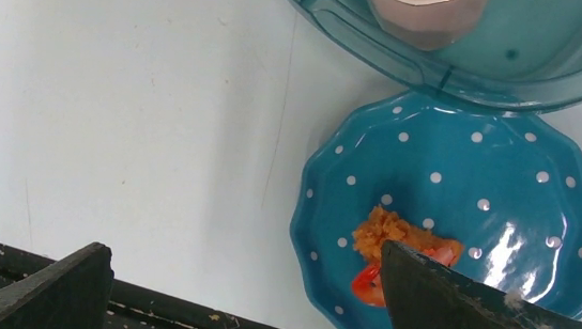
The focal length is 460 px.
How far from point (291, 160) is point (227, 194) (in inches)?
2.46

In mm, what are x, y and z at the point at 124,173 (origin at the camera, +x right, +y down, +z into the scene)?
(-155, 8, 416)

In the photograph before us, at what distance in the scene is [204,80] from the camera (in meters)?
0.403

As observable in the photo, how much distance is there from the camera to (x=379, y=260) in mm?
312

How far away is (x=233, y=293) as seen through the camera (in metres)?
0.378

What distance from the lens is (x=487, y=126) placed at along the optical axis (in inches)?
12.99

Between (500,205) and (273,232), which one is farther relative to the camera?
(273,232)

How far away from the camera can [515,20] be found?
342 mm

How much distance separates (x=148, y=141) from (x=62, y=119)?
0.104 metres

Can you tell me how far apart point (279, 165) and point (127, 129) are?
0.500ft

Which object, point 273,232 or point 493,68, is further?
point 273,232

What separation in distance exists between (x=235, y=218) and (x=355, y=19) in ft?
0.601

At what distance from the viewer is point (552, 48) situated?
1.093 ft

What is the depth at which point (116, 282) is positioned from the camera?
40.9cm

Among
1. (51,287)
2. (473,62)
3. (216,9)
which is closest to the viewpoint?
(51,287)

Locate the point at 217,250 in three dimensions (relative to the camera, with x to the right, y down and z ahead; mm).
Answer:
(-63, 74, 385)

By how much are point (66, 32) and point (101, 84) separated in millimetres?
72

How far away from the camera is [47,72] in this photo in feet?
1.482

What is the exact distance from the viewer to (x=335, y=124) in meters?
0.369

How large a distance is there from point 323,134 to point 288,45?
80 millimetres

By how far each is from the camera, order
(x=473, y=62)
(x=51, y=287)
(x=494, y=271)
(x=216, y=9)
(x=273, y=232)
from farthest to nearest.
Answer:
(x=216, y=9)
(x=273, y=232)
(x=473, y=62)
(x=494, y=271)
(x=51, y=287)

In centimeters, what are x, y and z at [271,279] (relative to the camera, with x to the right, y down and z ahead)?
(-1.7, 9.4, 37.1)

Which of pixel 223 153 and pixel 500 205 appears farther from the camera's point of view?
pixel 223 153
